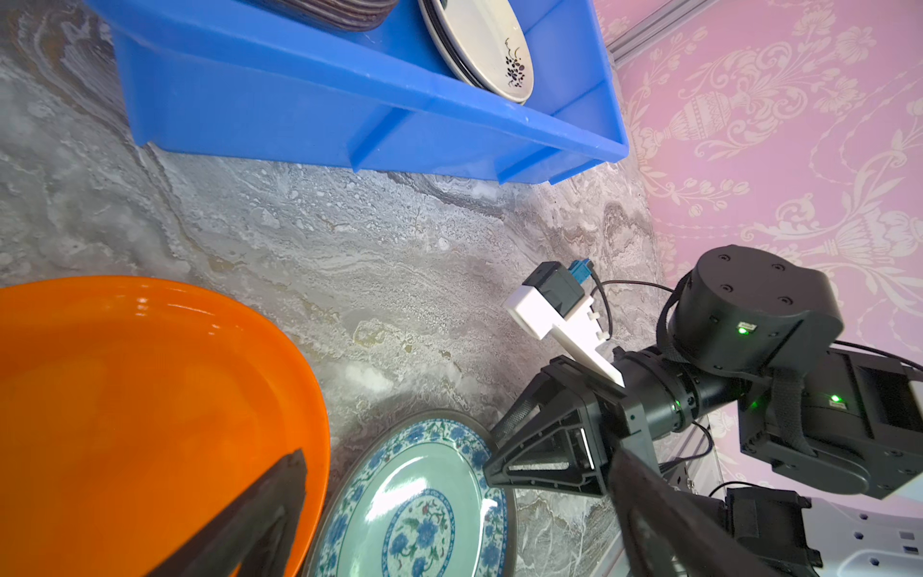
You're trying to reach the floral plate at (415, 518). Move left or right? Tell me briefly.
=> The floral plate at (415, 518) lies to the gripper's left.
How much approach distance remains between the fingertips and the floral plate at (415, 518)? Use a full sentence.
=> Projected onto the approach axis, the distance from the fingertips to the floral plate at (415, 518) comes to 0.057 m.
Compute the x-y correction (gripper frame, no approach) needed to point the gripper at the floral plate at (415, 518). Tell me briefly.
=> Shift 0.025 m left and 0.124 m down.
